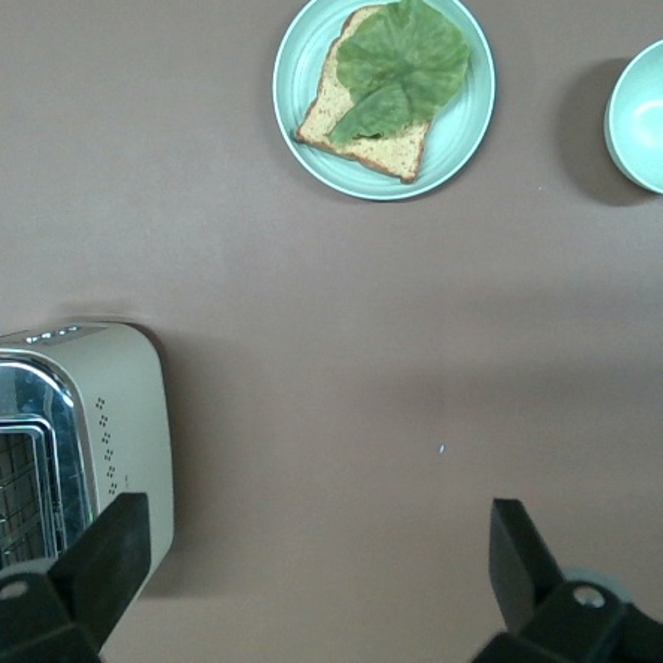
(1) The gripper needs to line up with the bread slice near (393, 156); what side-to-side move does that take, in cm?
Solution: right 4.2 cm
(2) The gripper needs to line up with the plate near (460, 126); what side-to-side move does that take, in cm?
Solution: right 10.4 cm
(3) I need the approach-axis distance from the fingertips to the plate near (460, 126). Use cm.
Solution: ~38.4 cm
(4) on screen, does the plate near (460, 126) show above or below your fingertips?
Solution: above
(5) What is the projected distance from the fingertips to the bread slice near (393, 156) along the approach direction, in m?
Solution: ~0.372 m
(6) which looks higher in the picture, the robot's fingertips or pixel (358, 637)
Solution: the robot's fingertips
